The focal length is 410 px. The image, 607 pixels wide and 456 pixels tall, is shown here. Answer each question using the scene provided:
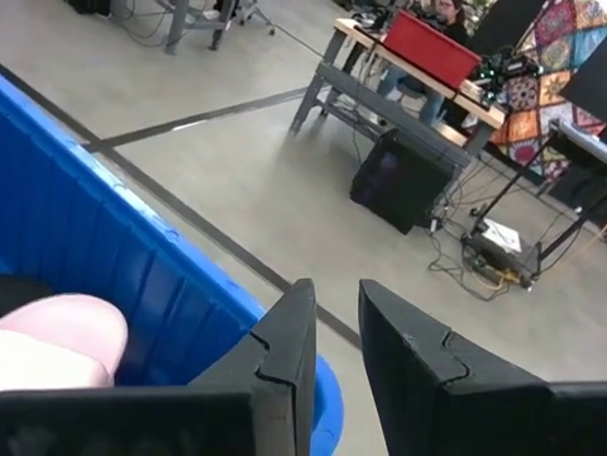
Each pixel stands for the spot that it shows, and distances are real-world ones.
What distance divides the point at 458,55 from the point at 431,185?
782 millimetres

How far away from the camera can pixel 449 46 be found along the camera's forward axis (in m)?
2.413

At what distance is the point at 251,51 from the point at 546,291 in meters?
3.444

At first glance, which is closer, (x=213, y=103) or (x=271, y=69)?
(x=213, y=103)

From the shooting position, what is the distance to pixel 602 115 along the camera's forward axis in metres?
2.512

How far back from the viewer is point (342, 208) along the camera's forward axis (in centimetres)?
267.9

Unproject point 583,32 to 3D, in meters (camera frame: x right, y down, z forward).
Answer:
(2.819, -1.964, 4.064)

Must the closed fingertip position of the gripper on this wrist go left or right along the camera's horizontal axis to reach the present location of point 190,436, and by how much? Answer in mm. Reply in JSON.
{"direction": "left", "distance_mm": 21}

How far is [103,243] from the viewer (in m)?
0.339

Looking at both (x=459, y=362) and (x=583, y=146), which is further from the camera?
(x=583, y=146)

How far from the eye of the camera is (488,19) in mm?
4254

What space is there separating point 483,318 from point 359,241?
0.864m

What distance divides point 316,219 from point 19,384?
2.196 metres

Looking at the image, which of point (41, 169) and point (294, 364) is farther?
point (41, 169)

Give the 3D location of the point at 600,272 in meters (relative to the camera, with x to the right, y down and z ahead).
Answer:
(2.772, 0.419, 3.802)

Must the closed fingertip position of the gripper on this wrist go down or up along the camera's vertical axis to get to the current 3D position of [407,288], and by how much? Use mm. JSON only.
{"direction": "down", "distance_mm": 322}

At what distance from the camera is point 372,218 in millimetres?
2746

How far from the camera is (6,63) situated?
2276 millimetres

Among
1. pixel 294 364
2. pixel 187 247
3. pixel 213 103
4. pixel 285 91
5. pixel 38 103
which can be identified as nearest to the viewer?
pixel 294 364

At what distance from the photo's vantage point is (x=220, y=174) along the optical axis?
2391 mm

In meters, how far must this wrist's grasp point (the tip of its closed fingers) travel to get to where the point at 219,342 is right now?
0.228

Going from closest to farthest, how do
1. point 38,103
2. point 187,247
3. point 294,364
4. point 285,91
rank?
point 294,364, point 187,247, point 38,103, point 285,91

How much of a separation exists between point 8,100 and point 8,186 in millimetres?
81

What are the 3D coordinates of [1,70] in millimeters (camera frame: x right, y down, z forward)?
(-1637, -855, 2222)

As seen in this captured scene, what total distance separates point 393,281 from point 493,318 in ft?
2.315

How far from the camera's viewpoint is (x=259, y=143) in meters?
2.866

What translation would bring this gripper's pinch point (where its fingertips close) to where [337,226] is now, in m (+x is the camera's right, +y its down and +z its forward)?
(0.192, -0.030, 2.396)
